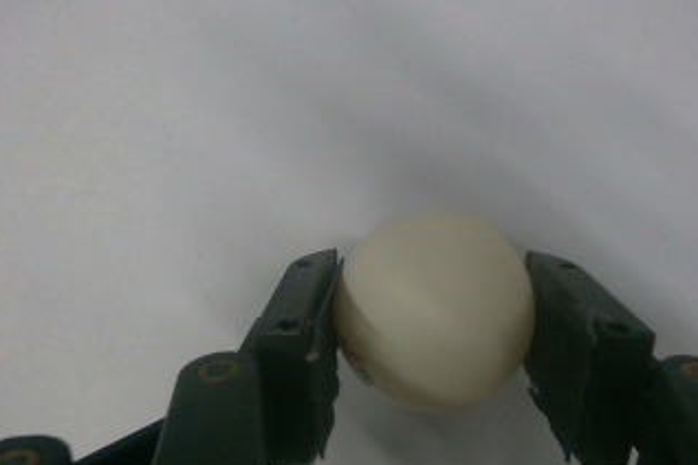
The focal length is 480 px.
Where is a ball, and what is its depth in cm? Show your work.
Location: (432, 294)
Edges: (333, 312), (533, 312)
Size in the image = 533 - 333 = 200 px
Physical size ≈ 3.2 cm
Depth = focal length · physical size / size in the image = 480 · 3.2 / 200 = 7.7 cm
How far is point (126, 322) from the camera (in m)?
0.120
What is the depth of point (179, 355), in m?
0.119
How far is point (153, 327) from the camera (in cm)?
12.0
